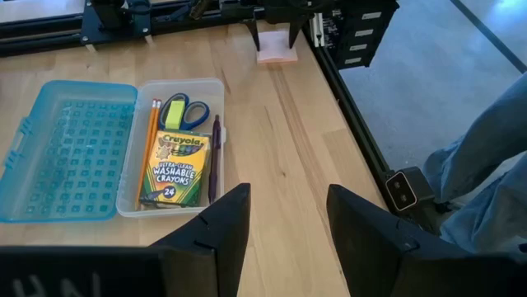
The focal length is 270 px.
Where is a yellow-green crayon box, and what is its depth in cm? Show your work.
Position in the image: (174, 173)
Endpoints: (168, 206), (182, 132)
Size in the image = √((182 − 168)² + (206 − 132)²) = 75 px
True size ≈ 10.3 cm
Depth = focal length × true size / size in the image = 270 × 10.3 / 75 = 37.1 cm
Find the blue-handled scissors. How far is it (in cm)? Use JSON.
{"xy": [187, 124], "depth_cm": 41.2}
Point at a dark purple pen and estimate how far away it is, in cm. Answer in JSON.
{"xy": [216, 128], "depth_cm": 39.7}
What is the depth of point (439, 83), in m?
1.57
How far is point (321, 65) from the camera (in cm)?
50.1
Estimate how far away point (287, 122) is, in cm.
43.2
